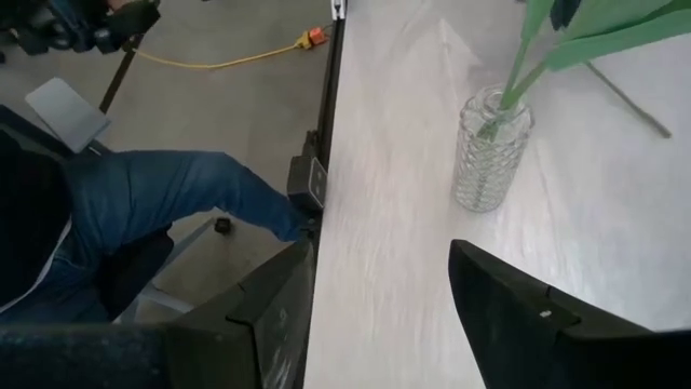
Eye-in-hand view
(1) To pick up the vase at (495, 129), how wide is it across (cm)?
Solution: 5.2
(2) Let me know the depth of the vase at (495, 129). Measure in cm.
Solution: 26.4
